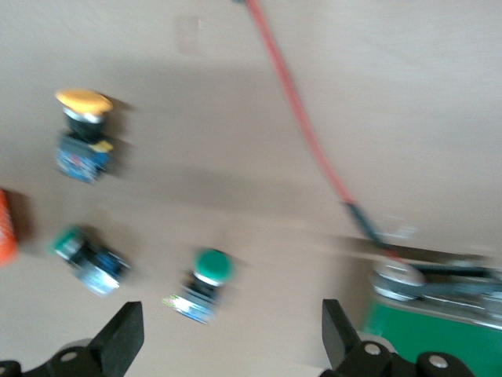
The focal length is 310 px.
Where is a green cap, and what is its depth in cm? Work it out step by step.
Location: (213, 265)
Opposite edges: (196, 256), (231, 274)
Size in pixels = √((231 - 196)² + (274 - 256)²) = 39 px
True size ≈ 4.1 cm
Distance from the camera = focal length · true size / size in pixels = 310 · 4.1 / 39 = 32.6 cm
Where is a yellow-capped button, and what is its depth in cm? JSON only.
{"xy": [84, 101], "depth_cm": 26.1}
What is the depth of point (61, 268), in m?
0.373
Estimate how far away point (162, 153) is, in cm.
29.5
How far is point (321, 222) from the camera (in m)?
0.297
